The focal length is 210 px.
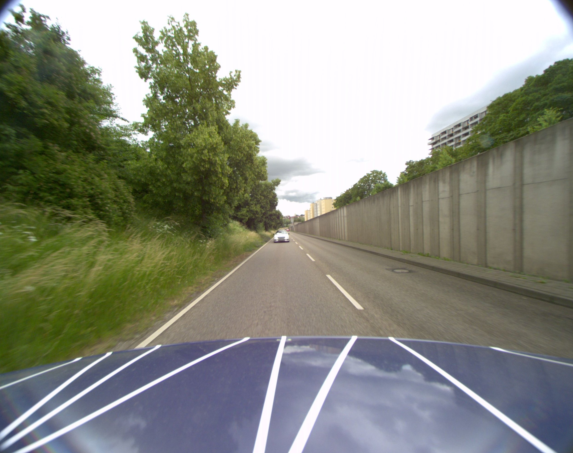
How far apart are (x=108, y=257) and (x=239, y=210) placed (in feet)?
80.5

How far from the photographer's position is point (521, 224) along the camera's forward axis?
5137 millimetres

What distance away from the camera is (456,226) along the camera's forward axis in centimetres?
710

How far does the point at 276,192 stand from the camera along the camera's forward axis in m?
32.4

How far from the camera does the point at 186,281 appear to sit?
6.50 meters

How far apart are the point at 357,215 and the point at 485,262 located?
417 inches

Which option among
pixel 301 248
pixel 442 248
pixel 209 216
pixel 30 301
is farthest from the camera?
pixel 301 248

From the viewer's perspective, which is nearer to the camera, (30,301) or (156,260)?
(30,301)

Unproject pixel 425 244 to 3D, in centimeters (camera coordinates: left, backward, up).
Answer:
(-571, -866, -74)

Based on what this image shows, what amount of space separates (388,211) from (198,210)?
1146cm

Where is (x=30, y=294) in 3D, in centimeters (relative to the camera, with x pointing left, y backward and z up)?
(342, -272, -91)

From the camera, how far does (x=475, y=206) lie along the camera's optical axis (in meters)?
6.38

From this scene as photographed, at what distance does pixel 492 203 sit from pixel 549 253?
5.64 feet

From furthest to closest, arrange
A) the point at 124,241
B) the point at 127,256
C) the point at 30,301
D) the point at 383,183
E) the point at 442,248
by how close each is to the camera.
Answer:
the point at 383,183
the point at 442,248
the point at 124,241
the point at 127,256
the point at 30,301

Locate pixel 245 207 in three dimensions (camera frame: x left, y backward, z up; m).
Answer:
(5.74, -29.46, 2.63)

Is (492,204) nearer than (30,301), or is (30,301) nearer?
(30,301)

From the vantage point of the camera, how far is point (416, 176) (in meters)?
49.4

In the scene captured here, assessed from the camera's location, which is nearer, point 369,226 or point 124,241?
point 124,241

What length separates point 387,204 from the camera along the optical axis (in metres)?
11.7

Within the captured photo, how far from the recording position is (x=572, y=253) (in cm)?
427

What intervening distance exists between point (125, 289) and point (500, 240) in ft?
30.0

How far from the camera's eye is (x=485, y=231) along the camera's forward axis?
606cm

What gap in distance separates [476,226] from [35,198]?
12444 millimetres
